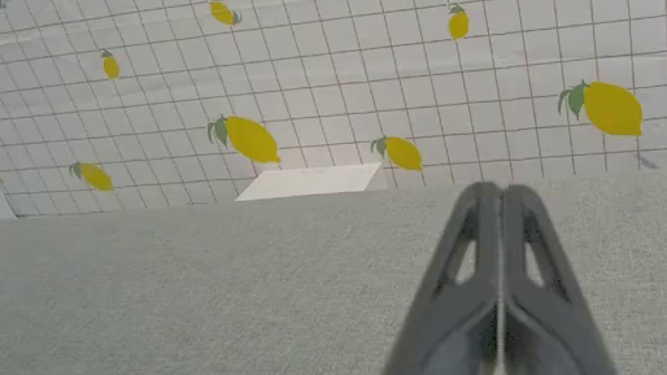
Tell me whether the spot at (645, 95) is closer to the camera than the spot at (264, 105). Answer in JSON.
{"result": true}

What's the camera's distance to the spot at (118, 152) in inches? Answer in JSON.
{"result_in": 48.6}

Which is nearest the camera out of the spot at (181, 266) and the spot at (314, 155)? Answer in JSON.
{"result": "spot at (181, 266)"}

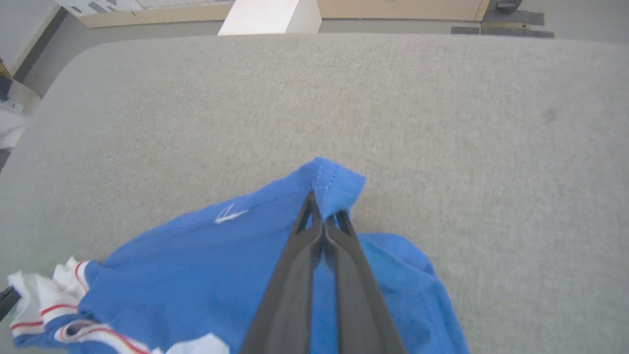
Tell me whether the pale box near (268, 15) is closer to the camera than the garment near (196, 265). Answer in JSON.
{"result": false}

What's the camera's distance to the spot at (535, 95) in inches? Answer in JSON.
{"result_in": 7.9}

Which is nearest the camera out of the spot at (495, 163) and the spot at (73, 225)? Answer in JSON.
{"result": "spot at (495, 163)"}

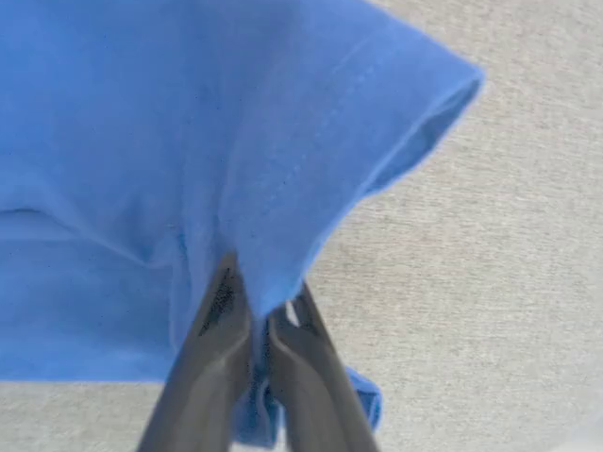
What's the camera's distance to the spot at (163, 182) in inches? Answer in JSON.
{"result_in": 5.5}

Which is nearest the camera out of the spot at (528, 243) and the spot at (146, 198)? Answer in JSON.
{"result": "spot at (146, 198)"}

